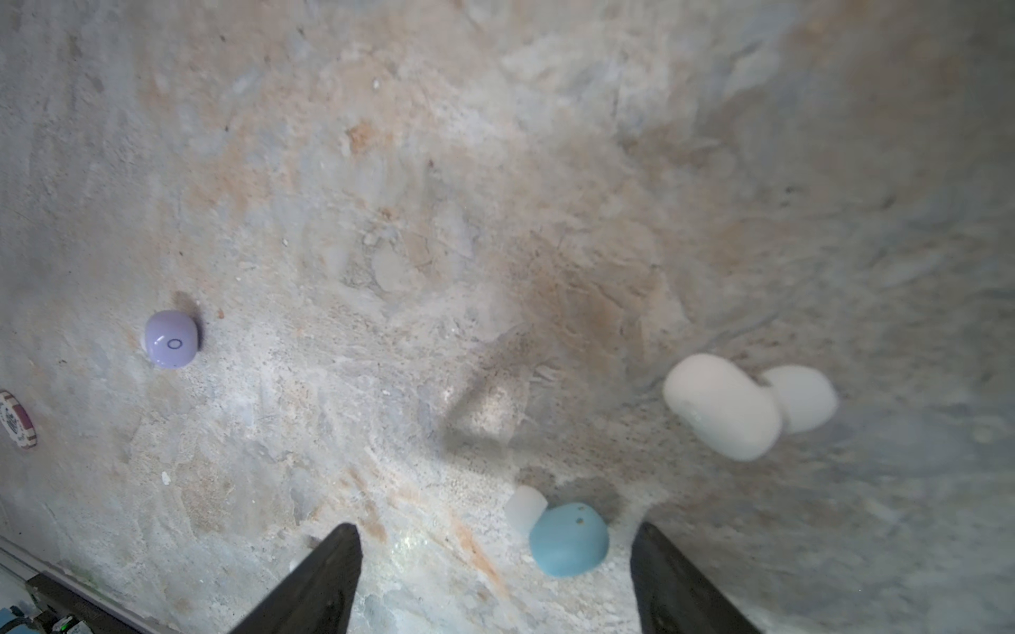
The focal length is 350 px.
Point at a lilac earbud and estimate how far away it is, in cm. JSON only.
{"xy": [171, 331], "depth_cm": 13.1}
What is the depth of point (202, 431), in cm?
16.2
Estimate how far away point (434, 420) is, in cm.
11.0
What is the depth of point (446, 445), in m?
0.11
